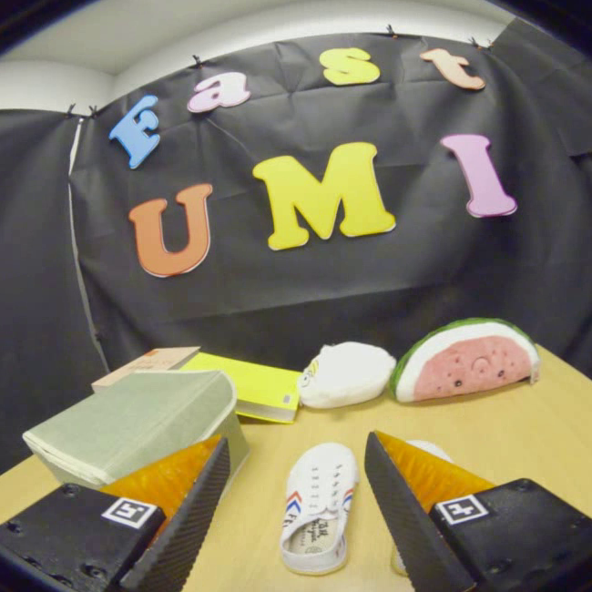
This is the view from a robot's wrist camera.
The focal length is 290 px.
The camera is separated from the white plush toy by 20 inches.
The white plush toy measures 7 inches across.
